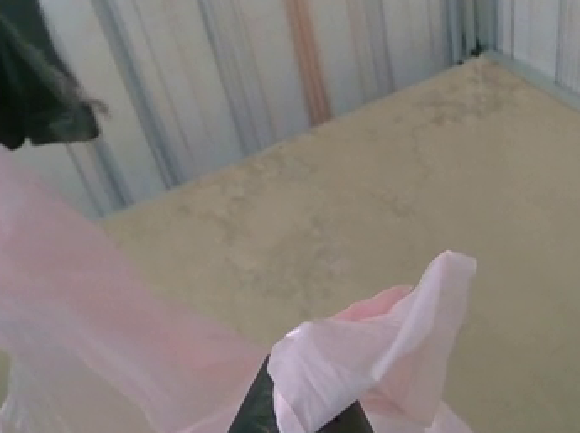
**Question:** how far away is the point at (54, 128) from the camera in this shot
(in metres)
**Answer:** 0.255 m.

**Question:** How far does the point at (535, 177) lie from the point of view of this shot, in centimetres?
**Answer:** 70.6 cm.

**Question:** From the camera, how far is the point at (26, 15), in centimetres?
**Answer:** 24.6 cm.

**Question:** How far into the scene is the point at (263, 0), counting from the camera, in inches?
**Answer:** 31.9 in.

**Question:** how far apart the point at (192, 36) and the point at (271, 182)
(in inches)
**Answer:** 8.1 in.

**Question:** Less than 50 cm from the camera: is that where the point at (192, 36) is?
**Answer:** No.

